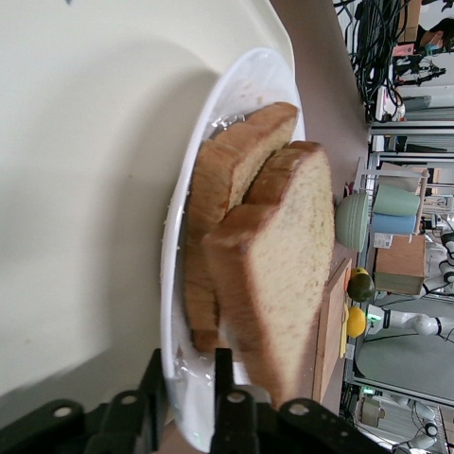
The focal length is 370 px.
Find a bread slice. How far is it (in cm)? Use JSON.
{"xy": [268, 253], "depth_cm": 15.9}
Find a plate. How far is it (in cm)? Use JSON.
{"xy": [260, 79], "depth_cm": 20.2}
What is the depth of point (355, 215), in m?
0.682
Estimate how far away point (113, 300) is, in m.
0.166
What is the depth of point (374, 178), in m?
1.058
